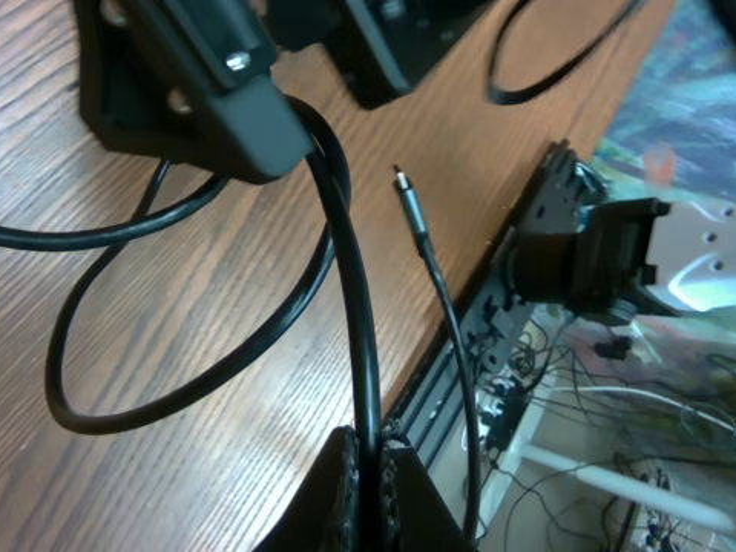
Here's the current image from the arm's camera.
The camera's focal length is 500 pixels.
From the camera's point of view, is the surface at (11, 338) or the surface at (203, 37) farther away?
The surface at (11, 338)
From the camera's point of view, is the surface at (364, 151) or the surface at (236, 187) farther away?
The surface at (364, 151)
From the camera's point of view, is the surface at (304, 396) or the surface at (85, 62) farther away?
The surface at (304, 396)
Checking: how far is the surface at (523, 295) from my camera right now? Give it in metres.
0.434 m
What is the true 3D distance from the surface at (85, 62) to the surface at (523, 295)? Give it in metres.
0.375 m
